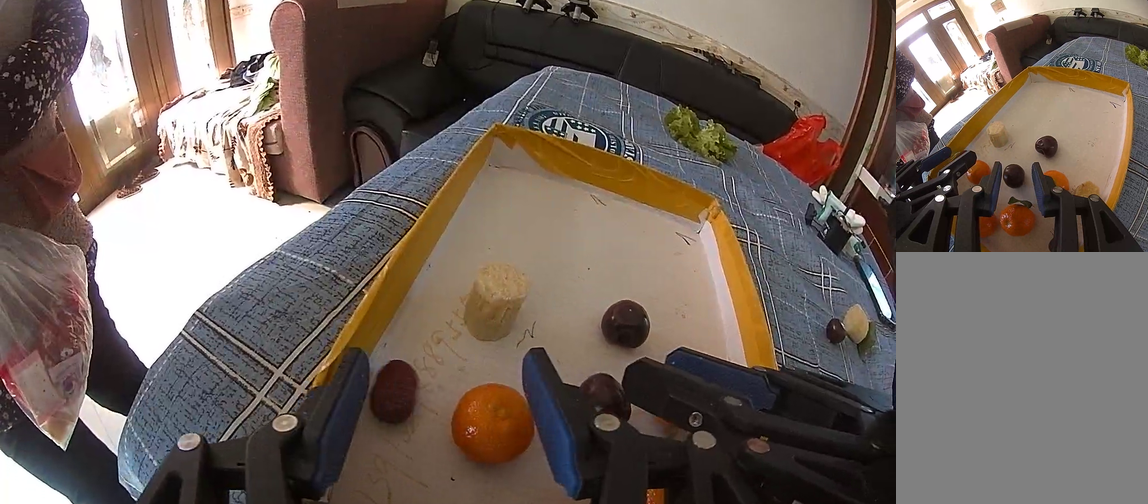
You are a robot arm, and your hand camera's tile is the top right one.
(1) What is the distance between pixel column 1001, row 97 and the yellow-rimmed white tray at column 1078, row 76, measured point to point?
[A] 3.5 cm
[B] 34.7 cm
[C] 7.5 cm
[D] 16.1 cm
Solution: [D]
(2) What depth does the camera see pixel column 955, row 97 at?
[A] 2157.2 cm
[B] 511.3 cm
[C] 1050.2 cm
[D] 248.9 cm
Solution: [D]
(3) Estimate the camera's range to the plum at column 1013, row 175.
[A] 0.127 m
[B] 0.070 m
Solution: [A]
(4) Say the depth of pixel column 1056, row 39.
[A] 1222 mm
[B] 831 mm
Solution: [A]
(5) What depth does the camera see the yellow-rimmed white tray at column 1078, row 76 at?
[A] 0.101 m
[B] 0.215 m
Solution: [B]
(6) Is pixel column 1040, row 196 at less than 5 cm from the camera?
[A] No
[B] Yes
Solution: [A]
